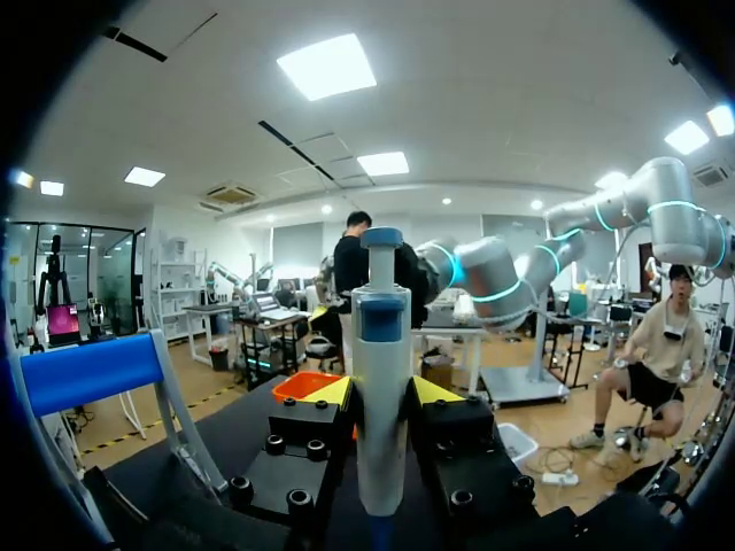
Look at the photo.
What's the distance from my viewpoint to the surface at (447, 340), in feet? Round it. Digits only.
10
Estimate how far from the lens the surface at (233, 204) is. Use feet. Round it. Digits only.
13
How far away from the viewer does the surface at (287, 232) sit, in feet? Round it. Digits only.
19
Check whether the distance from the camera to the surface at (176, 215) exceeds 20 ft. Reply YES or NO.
NO.
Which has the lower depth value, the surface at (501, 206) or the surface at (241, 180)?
surface at (241, 180)
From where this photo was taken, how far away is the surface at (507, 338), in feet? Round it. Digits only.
13
